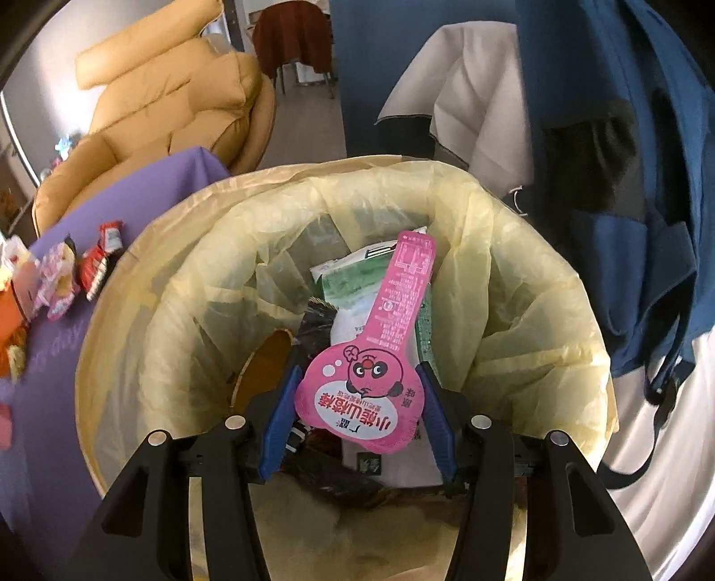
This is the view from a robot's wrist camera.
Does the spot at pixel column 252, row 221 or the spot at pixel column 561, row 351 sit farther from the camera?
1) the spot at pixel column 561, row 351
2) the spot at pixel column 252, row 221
2) the spot at pixel column 252, row 221
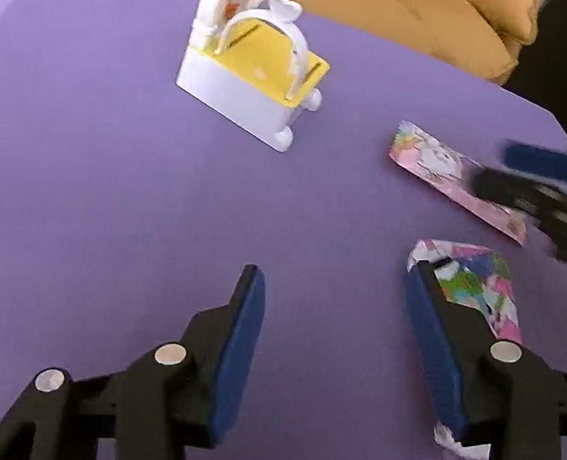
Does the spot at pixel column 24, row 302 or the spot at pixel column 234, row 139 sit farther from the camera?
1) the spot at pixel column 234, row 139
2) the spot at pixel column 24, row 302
1) the spot at pixel column 234, row 139
